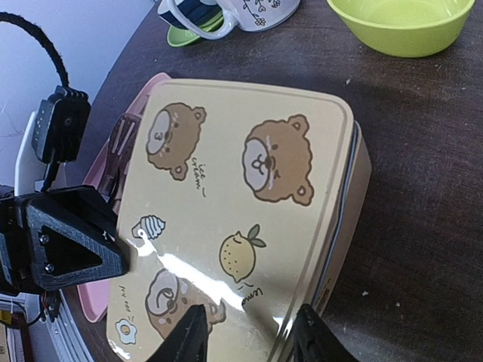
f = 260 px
- What would the camera-frame (x right, y down, z forward) coordinates of the mug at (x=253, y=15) be, in centimetres, if you shifted the origin to the gripper's fingertips?
= 0.7, -22.3, 13.4
- Quick one: the lid relative to the gripper fingertips, in centimetres, axes x right, y down, z forward?
= -0.9, -4.2, 1.7
